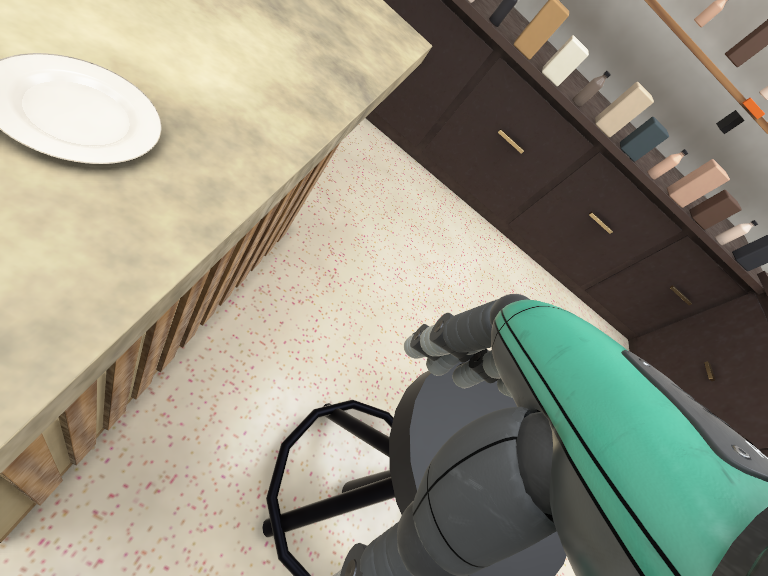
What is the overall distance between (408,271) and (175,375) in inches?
44.49

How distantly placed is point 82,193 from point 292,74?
0.438m

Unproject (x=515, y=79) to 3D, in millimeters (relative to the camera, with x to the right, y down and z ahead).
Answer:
(669, -1061, 2005)

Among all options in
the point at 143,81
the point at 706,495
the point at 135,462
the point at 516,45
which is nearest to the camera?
the point at 706,495

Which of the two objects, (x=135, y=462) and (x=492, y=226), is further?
(x=492, y=226)

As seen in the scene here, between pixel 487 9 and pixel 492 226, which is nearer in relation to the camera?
pixel 487 9

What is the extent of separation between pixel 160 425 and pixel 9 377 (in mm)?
911

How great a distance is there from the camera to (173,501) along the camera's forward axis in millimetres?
1031

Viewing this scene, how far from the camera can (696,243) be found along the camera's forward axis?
2252 millimetres

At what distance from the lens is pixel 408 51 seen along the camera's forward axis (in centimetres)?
103.1

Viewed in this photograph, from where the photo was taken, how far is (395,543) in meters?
0.116

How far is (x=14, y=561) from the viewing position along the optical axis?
840 millimetres

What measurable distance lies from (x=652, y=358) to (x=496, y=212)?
140.1 centimetres

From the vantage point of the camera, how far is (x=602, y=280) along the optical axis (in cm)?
260.5

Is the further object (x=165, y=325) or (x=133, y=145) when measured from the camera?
(x=165, y=325)

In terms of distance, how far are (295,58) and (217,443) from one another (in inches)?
40.38

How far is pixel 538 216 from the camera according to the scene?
8.042 feet

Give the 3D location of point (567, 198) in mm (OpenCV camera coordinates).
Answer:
(1079, -526, 2316)

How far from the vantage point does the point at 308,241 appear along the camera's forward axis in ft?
5.594

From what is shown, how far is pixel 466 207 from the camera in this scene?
8.377 ft

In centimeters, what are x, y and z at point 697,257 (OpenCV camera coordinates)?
(182.0, -17.7, 228.7)

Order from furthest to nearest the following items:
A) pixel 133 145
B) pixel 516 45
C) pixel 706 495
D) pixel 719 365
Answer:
pixel 719 365 > pixel 516 45 > pixel 133 145 > pixel 706 495

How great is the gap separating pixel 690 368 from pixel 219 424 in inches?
100.97
